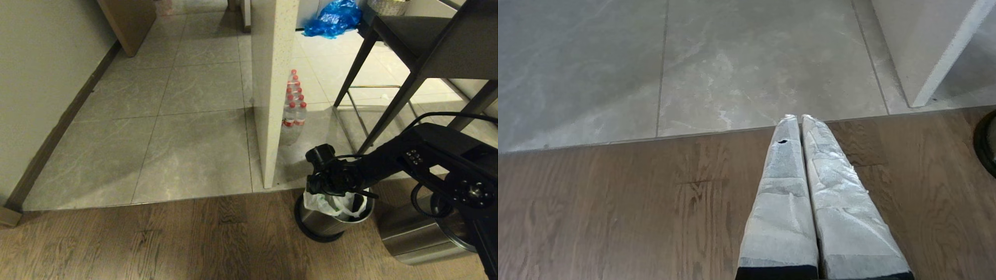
### Distance of the spot at column 705, row 139 from the lens? I need it in centimetres. A rough figure will do. Just the number.
85

### Distance of the spot at column 731, row 204 from the lens? I need it in centimetres. A rough figure will do. Just the number.
76

### Distance of the spot at column 724, row 48 from the lens? I need it in centimetres. A rough figure will do. Just the number.
100

